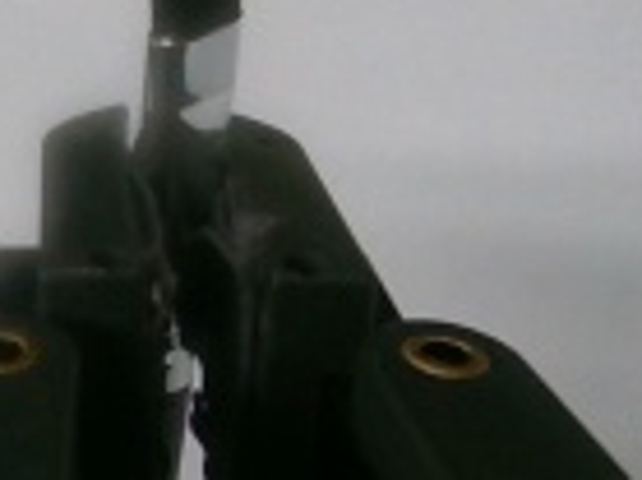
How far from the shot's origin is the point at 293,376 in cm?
8.0

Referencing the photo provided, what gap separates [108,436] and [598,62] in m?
0.232

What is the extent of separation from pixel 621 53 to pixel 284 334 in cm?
22.8

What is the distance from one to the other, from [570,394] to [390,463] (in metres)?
0.188

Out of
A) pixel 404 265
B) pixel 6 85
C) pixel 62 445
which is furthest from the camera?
pixel 6 85

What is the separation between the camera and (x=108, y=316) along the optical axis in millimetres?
78

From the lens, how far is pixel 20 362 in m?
0.070

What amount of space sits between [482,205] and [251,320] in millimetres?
209

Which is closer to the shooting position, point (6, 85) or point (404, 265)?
point (404, 265)

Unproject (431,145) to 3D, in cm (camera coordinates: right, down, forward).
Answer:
(2.9, -2.7, 29.7)

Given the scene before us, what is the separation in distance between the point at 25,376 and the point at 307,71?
27.1 cm

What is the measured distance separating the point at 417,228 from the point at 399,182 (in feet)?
0.056

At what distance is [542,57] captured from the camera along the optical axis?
11.60 inches

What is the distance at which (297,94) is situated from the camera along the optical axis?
32.9 cm

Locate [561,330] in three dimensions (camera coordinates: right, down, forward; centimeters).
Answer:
(5.3, 2.0, 25.8)

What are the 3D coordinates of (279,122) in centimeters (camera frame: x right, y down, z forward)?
(-1.4, -3.8, 32.6)

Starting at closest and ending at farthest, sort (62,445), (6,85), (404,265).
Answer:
(62,445), (404,265), (6,85)

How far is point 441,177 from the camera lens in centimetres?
29.2

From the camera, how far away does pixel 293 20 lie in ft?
1.130

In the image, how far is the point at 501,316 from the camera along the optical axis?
10.48 inches

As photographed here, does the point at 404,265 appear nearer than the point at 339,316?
No

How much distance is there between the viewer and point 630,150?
10.69 inches
